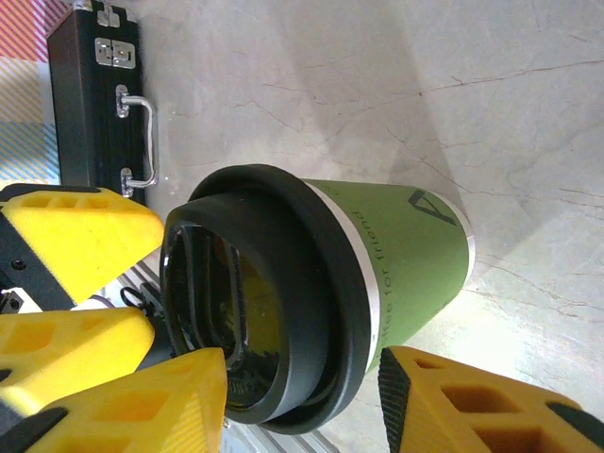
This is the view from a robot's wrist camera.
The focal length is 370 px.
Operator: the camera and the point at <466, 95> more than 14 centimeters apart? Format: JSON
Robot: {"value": true}
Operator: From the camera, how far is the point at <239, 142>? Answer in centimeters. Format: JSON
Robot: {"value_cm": 31.3}
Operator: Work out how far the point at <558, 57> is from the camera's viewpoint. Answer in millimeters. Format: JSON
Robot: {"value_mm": 145}
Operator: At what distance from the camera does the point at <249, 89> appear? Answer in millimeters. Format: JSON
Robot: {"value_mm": 294}
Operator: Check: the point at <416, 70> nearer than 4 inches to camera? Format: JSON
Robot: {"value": false}
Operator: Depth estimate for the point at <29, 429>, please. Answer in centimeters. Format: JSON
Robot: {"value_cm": 5.8}
